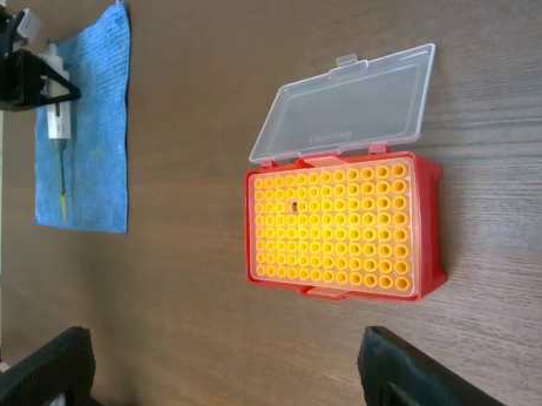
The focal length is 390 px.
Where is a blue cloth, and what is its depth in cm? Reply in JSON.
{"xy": [95, 52], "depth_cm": 54.9}
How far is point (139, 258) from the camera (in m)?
0.48
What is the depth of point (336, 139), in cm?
26.9
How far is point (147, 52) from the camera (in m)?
0.47
